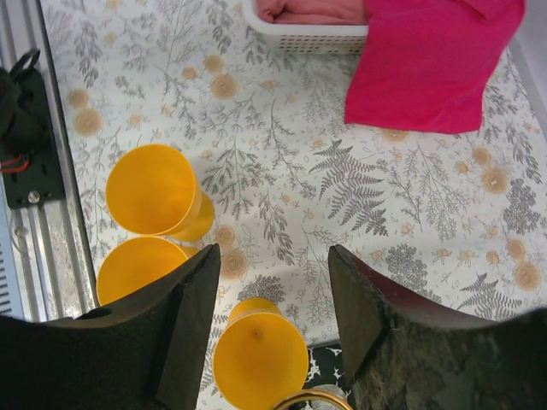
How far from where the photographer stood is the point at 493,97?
527 mm

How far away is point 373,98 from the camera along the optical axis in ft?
1.586

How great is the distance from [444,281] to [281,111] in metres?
0.341

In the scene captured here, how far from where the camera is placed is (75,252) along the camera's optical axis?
0.447m

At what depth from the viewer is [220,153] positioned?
0.482 m

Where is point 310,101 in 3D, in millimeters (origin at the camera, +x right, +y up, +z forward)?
(51, 163, 505)

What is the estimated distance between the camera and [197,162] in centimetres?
47.8

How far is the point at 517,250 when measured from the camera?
490mm

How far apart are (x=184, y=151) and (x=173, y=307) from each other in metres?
0.422

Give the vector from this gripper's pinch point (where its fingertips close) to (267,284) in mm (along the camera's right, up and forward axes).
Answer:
(-11, -84, 309)

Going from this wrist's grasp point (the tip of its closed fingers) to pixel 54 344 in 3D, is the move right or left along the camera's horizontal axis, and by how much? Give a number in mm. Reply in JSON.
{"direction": "left", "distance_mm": 29}

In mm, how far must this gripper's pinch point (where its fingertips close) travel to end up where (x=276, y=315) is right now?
164

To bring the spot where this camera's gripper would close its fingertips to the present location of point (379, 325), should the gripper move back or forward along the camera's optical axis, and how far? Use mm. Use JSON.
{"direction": "back", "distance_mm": 72}

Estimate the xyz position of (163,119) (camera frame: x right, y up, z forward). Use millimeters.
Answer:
(-164, 130, 485)

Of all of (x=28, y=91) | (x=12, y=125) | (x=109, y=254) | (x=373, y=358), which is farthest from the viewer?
(x=28, y=91)

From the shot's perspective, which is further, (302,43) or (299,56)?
(299,56)

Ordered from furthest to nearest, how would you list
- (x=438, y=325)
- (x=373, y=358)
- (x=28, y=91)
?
(x=28, y=91) > (x=373, y=358) > (x=438, y=325)

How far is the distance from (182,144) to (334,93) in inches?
9.48

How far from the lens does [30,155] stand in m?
0.451

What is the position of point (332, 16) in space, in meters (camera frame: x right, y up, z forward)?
(0.076, 0.265, 0.457)

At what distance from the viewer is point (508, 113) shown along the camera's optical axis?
525mm

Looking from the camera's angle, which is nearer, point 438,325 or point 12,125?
point 438,325

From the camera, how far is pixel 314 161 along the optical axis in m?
0.490

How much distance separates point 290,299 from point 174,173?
0.751 ft

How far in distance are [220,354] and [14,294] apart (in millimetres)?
326

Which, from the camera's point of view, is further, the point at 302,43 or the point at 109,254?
the point at 302,43

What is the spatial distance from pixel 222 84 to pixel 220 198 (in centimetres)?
17.5
